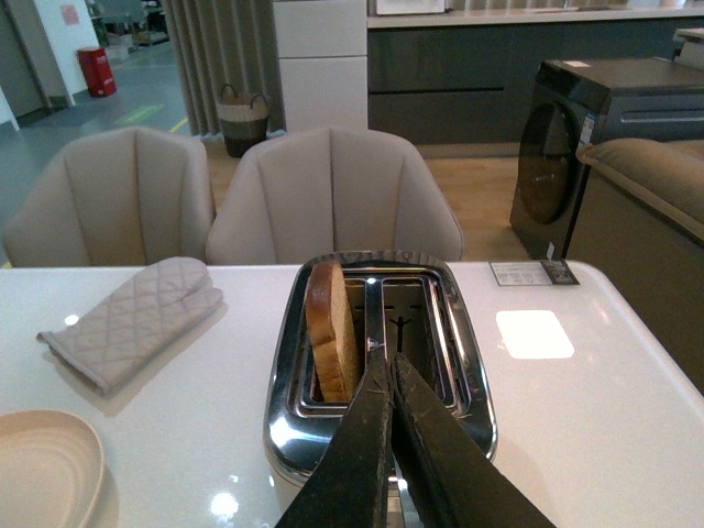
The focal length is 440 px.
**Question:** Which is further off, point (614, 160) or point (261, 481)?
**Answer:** Point (614, 160)

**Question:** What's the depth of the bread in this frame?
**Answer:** 30.3cm

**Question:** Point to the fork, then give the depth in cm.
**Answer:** No fork in this image

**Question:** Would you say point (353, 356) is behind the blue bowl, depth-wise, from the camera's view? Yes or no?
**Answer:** Not visible

